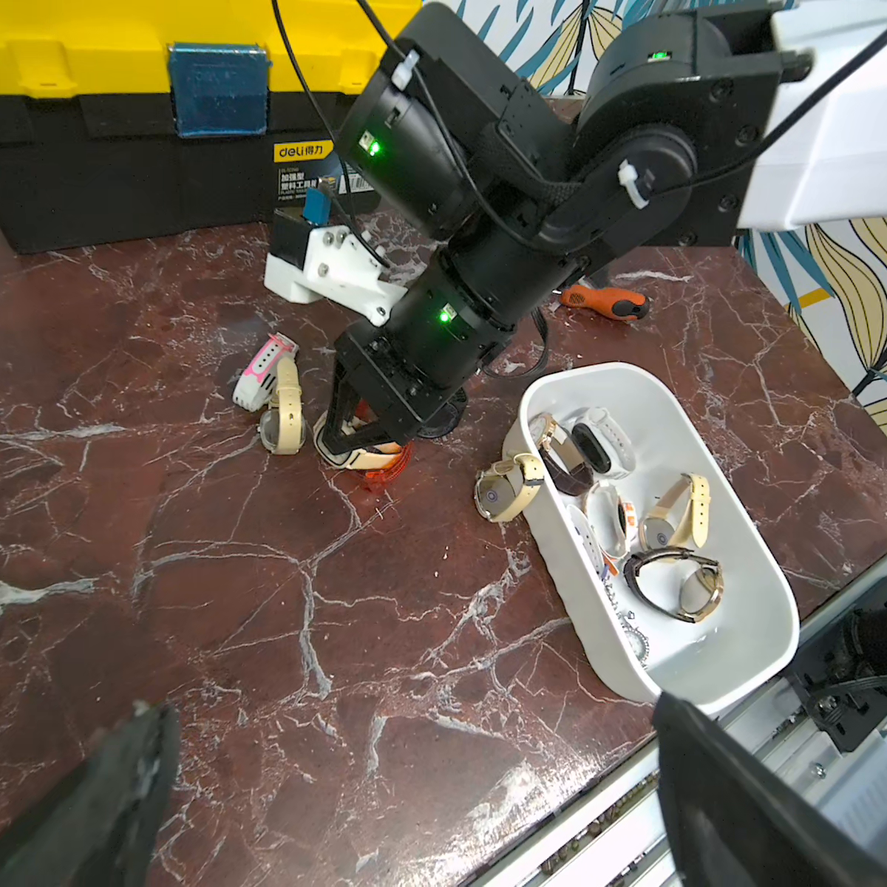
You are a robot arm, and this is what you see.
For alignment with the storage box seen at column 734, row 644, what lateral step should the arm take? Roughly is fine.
Right 0.25 meters.
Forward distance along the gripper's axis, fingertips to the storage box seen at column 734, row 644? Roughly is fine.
0.22 meters.
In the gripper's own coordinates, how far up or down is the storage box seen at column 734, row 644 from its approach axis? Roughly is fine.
Down 0.22 meters.
